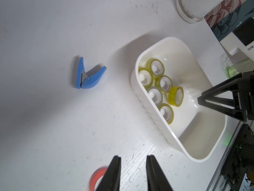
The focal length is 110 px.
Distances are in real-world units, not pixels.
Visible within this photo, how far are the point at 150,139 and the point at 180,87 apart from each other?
0.141m

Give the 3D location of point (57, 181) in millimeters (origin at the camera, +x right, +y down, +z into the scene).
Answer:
(-118, 137, 202)

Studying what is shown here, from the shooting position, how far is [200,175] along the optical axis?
0.940ft

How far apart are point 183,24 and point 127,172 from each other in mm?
442

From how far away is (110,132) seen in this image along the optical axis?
0.241 metres

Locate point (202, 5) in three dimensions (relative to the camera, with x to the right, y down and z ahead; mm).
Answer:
(225, -249, 321)

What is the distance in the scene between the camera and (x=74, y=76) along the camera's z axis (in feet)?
0.789

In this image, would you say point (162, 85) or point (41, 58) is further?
point (162, 85)

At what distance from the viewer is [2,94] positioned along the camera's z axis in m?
0.203

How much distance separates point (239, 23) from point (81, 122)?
62.9 cm

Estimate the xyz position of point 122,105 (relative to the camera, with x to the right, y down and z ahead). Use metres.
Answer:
(-0.010, 0.020, 0.259)

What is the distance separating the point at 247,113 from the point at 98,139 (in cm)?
25.9

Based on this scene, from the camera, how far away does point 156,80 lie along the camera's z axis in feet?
0.931

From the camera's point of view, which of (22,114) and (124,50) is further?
(124,50)

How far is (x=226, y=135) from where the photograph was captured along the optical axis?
34.1 cm

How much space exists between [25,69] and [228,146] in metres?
0.551

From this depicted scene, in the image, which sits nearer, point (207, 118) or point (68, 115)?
point (68, 115)

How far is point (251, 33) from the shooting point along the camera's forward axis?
153 mm

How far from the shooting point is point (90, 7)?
0.918ft

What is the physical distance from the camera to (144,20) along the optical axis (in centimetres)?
32.3

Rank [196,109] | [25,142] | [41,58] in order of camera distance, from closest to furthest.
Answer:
[25,142]
[41,58]
[196,109]

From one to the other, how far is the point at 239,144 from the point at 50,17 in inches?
23.73

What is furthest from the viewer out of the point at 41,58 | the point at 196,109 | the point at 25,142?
the point at 196,109
